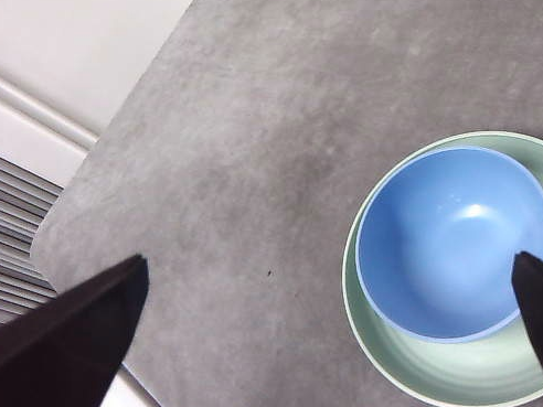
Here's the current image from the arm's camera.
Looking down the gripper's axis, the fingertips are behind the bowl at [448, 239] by 23.4 cm.
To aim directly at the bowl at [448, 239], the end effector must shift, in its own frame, down.
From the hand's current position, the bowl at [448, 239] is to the right.
